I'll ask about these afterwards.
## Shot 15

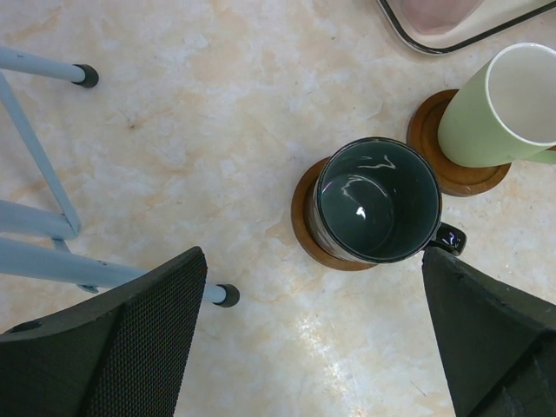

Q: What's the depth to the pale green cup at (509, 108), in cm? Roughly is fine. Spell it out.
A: thirty-two centimetres
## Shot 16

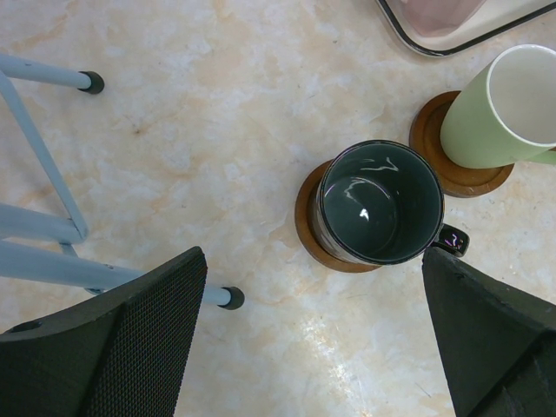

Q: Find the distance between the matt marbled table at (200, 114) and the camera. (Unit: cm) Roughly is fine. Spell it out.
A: thirty-seven centimetres
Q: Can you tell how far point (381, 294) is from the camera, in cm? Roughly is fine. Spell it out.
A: thirty-four centimetres
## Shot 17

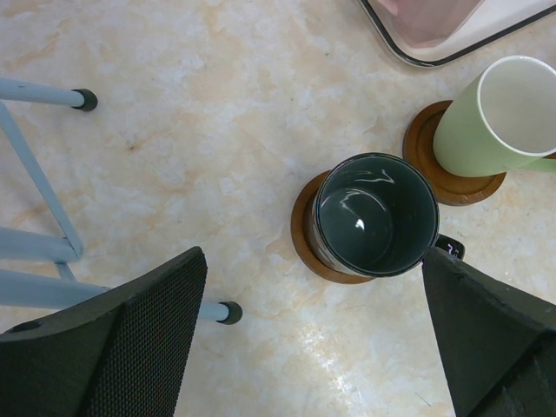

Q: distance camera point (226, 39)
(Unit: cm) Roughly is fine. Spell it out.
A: thirty-nine centimetres
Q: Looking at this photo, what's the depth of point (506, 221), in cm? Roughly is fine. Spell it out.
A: thirty-six centimetres
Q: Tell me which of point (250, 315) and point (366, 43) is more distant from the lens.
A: point (366, 43)
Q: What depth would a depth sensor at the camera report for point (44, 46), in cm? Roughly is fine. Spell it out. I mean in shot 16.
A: thirty-seven centimetres
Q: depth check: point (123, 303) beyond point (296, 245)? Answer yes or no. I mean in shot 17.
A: no
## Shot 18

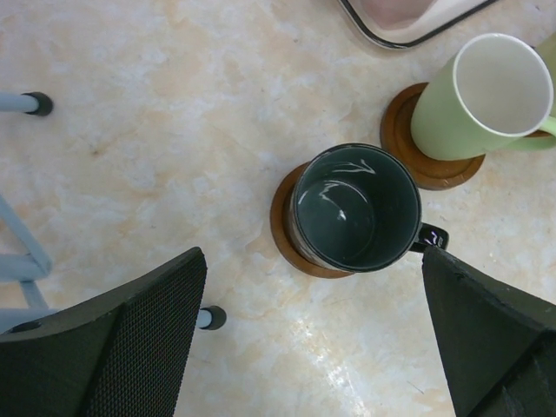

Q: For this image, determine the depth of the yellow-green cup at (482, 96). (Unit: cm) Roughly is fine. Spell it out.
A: thirty-one centimetres
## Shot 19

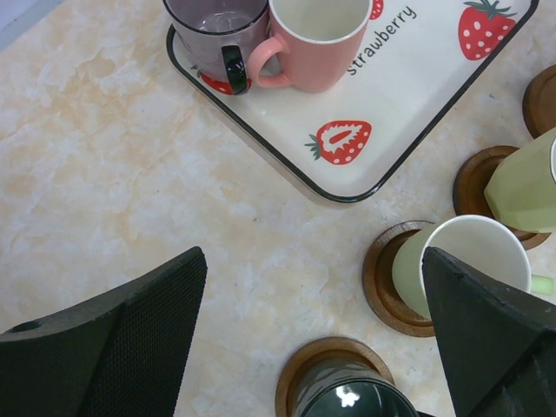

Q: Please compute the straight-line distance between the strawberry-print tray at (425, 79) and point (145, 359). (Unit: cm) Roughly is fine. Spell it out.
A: thirty-nine centimetres
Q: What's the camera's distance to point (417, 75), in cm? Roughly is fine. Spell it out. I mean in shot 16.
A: thirty-eight centimetres
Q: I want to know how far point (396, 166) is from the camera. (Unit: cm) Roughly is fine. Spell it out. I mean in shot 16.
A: twenty-nine centimetres
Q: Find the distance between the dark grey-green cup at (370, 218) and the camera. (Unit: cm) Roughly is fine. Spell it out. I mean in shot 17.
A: thirty-five centimetres
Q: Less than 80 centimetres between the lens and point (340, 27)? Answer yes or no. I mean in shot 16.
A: yes
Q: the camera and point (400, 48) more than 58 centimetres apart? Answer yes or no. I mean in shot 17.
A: no
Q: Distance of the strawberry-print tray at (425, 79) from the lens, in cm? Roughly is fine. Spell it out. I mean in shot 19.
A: thirty-nine centimetres
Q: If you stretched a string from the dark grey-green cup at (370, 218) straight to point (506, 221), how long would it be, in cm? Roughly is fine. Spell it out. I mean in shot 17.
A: fifteen centimetres
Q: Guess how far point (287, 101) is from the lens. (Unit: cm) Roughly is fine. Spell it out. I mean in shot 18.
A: thirty-six centimetres
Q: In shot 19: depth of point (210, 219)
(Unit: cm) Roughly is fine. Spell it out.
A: thirty-seven centimetres
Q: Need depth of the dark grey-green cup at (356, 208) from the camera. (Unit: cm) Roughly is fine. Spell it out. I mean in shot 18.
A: thirty-four centimetres
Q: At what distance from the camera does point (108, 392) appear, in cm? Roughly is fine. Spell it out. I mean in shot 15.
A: eight centimetres
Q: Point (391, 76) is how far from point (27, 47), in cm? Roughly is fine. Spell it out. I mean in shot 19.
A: thirty-seven centimetres
